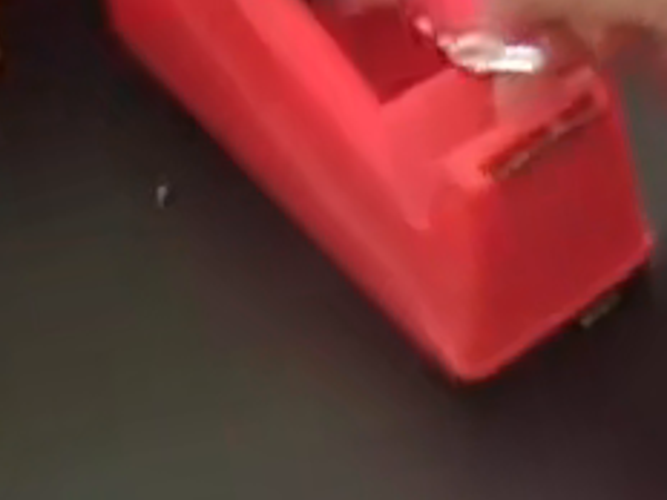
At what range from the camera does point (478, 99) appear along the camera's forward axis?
1.337 feet

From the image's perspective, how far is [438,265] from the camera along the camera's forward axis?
0.405 metres

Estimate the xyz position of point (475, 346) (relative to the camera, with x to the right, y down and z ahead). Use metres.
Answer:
(0.032, 0.022, 0.414)

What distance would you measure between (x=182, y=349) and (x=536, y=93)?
0.597 ft

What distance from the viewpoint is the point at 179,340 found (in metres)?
0.548

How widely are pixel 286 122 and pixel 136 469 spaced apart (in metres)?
0.142

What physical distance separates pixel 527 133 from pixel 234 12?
0.085m

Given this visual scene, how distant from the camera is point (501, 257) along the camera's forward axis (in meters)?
0.394

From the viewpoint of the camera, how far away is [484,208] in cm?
38.8

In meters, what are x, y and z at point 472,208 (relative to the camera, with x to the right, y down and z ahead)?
(0.030, -0.009, 0.390)

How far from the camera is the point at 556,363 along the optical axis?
448 mm

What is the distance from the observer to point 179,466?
522 mm

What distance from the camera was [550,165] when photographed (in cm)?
38.7

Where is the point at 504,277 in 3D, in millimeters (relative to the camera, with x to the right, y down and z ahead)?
(37, 6, 399)

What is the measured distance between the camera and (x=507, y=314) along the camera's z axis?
0.407m
